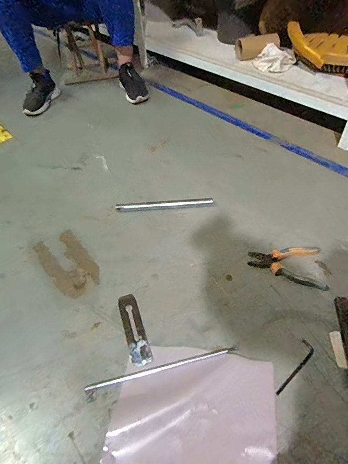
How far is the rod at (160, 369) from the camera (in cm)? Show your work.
Opposite edges: (85, 389), (237, 347)
True size across the view ≈ 33.3 cm
Size in pixels = sqrt((237 - 85)^2 + (389 - 347)^2) = 158 px
Focal length ≈ 290 px
Depth = focal length * true size / size in pixels = 290 * 33.3 / 158 = 61.1 cm
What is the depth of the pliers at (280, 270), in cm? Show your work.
Opposite edges: (247, 265), (328, 285)
True size across the view ≈ 21.3 cm
Size in pixels = sqrt((328 - 247)^2 + (285 - 265)^2) = 83 px
Depth = focal length * true size / size in pixels = 290 * 21.3 / 83 = 74.4 cm
